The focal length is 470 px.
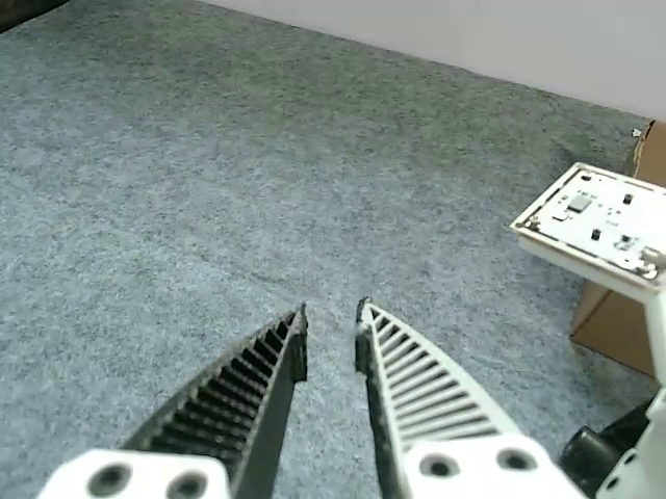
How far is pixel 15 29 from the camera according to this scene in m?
0.434

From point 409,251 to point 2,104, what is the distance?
1.066 feet

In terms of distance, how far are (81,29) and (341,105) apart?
0.264 metres

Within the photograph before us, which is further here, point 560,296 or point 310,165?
point 310,165

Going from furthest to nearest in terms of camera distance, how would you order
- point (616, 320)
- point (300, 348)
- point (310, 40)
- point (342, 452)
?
point (310, 40) → point (616, 320) → point (342, 452) → point (300, 348)

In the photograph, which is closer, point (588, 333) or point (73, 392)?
point (73, 392)

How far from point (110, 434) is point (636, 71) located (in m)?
0.449

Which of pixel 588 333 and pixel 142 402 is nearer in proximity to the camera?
pixel 142 402

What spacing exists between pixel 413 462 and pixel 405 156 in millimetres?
291

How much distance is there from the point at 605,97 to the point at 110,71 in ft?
1.382

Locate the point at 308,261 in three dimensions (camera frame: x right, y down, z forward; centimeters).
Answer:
(-1.4, 0.7, 27.1)

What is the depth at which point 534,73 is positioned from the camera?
41.7 cm

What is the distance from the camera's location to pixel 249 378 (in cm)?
10.4

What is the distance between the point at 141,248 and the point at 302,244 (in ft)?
0.303

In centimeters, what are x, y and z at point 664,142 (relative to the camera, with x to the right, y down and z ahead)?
(20.9, -6.7, 29.5)

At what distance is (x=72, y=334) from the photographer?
0.760ft

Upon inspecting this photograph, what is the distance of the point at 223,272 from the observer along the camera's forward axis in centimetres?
26.2

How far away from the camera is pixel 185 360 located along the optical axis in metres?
0.226

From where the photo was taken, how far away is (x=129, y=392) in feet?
0.702

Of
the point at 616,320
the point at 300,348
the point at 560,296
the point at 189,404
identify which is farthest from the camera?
the point at 560,296

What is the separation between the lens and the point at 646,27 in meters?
0.361

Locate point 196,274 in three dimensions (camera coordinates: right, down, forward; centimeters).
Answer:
(-7.6, 1.4, 26.0)

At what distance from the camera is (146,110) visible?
1.182ft
